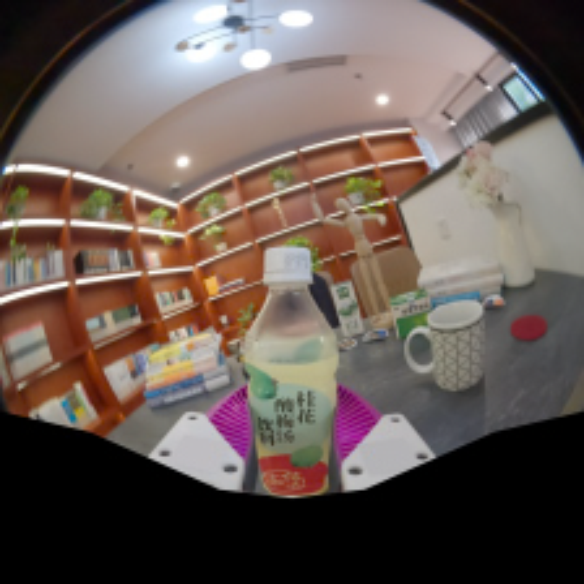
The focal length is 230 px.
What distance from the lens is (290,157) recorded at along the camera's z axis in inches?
93.08

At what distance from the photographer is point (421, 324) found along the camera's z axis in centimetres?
40.1

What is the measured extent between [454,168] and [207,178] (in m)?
2.74

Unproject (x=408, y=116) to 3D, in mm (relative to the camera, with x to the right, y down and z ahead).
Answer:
(1463, -2231, 1932)

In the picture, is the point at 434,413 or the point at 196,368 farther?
the point at 196,368

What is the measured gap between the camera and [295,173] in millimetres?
2425

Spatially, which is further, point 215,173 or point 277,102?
point 215,173

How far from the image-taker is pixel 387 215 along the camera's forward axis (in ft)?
7.65

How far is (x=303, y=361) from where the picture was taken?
100mm

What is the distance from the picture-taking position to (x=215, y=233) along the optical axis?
2541 mm

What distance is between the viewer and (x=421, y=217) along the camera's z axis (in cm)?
105.2

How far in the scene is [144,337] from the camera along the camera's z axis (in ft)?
6.21

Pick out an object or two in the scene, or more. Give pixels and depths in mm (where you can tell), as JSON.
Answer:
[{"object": "grey table", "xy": [512, 387]}, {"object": "clear plastic bottle", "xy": [290, 366]}, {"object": "white mug", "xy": [452, 342], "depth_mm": 206}]

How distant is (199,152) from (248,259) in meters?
1.42

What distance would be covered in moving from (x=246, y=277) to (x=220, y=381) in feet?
7.51

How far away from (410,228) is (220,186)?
7.459 feet

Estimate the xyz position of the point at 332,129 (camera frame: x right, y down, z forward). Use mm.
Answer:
(470, -1950, 2205)

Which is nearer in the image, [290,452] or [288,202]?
[290,452]
